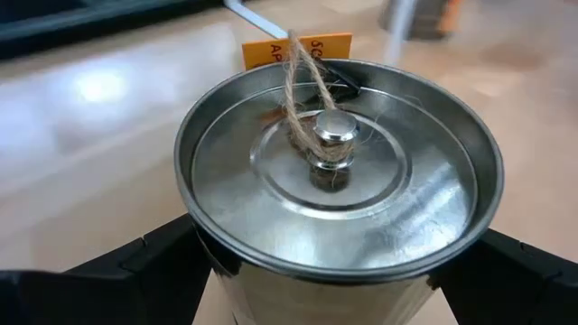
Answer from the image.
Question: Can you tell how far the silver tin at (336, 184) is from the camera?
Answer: 3.5 in.

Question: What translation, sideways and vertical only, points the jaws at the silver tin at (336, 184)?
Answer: Right by 0.1 in, up by 0.8 in.

